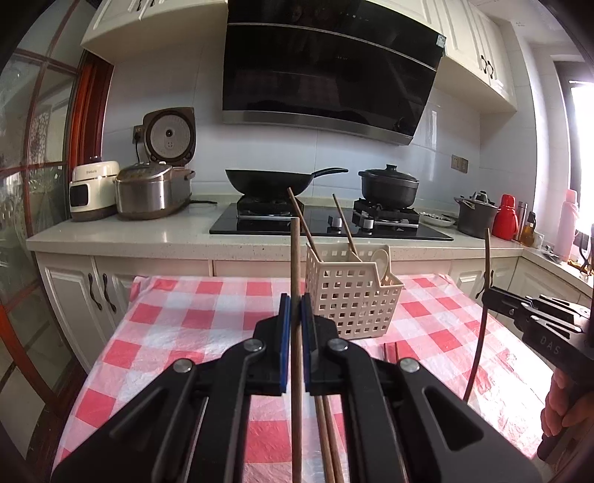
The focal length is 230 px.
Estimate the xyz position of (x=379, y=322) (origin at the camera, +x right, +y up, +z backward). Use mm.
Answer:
(138, -129, -350)

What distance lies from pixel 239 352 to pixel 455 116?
1.691 metres

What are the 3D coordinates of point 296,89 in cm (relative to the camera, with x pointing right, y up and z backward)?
(0.3, 62.5, -77.6)

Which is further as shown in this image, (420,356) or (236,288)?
(236,288)

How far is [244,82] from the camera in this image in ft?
2.385

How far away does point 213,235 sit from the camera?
54.5cm

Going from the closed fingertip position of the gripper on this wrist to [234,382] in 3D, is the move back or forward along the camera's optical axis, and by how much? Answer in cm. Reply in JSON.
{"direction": "back", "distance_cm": 7.5}

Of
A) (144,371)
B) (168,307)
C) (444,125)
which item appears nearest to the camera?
(144,371)

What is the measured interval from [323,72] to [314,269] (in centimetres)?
82.7

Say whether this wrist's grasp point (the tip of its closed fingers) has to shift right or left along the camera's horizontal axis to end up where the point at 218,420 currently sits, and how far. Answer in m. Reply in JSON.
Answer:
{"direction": "left", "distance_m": 0.018}

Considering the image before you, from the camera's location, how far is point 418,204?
1215 millimetres

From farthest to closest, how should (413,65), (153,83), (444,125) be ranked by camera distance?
1. (444,125)
2. (153,83)
3. (413,65)

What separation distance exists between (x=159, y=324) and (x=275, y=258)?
0.291 metres

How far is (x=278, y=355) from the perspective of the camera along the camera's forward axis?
0.072 metres

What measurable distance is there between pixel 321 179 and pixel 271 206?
1.504ft

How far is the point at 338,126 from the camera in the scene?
92.0 centimetres

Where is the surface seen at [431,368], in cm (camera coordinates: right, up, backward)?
(21.8, -19.9, -28.1)

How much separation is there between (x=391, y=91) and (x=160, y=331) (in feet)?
3.760

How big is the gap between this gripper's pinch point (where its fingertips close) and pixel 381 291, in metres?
0.238

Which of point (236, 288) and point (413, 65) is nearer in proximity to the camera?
point (236, 288)

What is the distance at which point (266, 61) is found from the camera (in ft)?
2.191

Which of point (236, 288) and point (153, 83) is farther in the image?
point (153, 83)

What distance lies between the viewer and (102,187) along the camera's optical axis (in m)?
0.620

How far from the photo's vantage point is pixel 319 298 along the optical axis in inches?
12.38

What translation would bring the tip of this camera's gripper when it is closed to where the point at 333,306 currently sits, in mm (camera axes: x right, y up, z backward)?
(55, -56, -196)

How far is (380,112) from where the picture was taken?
2.826ft

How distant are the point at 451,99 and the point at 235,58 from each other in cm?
132.5
